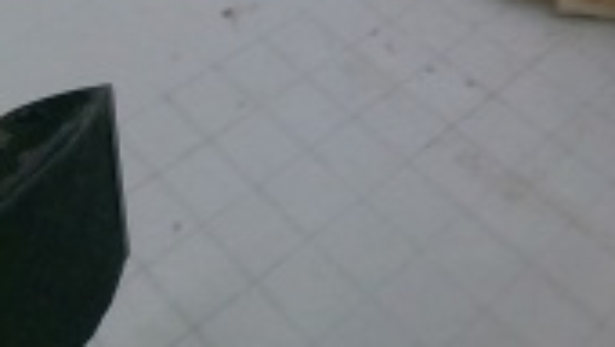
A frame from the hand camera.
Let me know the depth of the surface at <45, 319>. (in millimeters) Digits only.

80

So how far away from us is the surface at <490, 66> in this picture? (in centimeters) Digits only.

25.9

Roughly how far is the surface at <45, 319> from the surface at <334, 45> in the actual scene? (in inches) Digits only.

7.8

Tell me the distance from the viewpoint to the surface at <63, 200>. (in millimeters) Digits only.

83

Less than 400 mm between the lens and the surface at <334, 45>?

Yes

